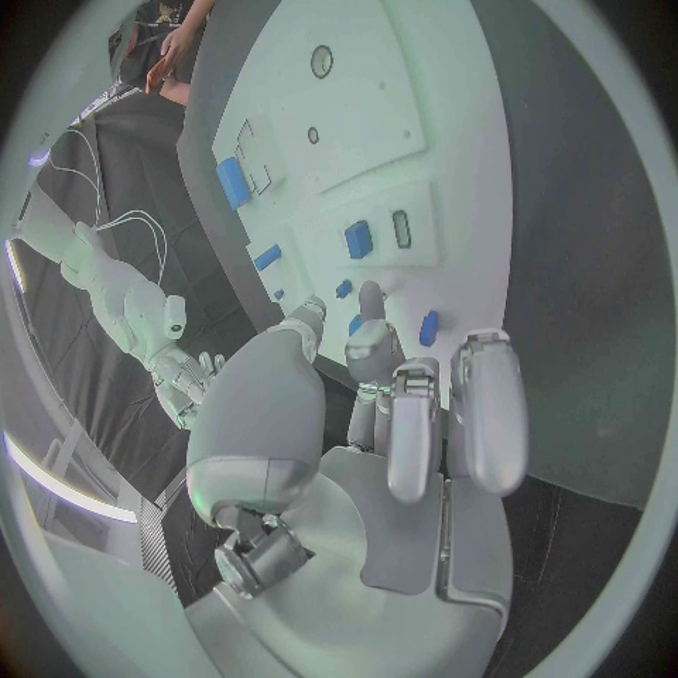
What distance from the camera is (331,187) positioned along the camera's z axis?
0.476 ft

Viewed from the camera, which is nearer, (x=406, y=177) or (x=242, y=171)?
(x=406, y=177)

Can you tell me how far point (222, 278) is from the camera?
96.1 cm

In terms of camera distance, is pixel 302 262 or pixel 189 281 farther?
pixel 189 281

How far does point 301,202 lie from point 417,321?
158 mm

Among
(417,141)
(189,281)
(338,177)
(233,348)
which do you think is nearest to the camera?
(417,141)

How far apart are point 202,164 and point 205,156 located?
0.037 meters

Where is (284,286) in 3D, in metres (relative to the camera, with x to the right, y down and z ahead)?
(-0.094, -0.073, 0.297)

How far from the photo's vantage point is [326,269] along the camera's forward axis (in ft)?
0.734

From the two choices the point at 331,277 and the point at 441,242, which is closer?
the point at 441,242

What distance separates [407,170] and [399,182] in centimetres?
1.0

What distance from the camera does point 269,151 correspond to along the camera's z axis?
0.509ft

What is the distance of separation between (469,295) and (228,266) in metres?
0.615

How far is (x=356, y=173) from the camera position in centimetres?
12.3

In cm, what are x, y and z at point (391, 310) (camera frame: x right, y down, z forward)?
(5.1, -2.7, 19.4)

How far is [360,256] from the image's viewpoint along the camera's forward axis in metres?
0.149

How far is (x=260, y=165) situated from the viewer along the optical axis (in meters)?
0.164

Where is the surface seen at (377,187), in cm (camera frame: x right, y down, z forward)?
(2.7, -9.5, 12.7)

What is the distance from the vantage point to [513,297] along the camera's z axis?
10.6cm

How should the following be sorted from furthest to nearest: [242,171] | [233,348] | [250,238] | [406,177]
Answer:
[233,348] → [250,238] → [242,171] → [406,177]

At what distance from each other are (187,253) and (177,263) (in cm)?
6.7

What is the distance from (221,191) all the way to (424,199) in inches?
15.70

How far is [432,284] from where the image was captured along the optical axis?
145 millimetres
